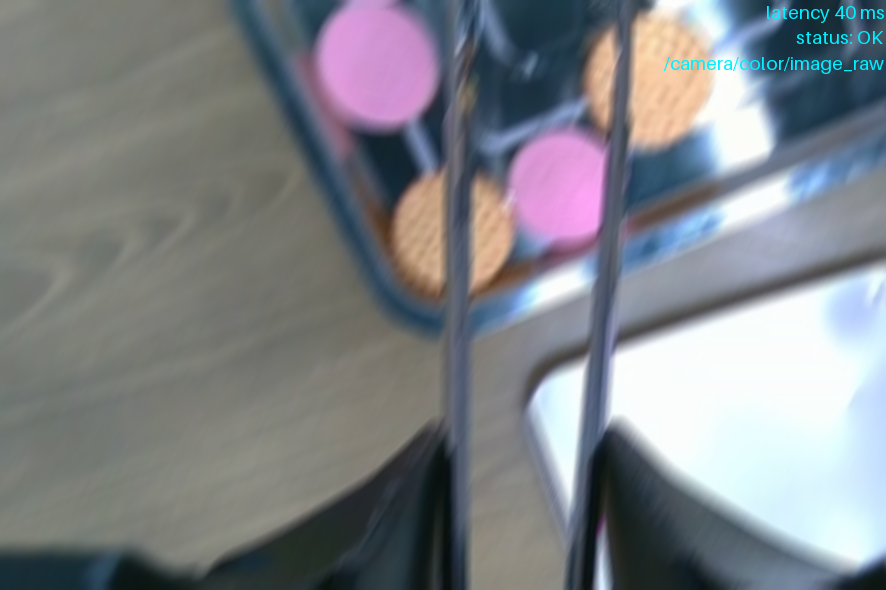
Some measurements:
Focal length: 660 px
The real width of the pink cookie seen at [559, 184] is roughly 3.8 centimetres.
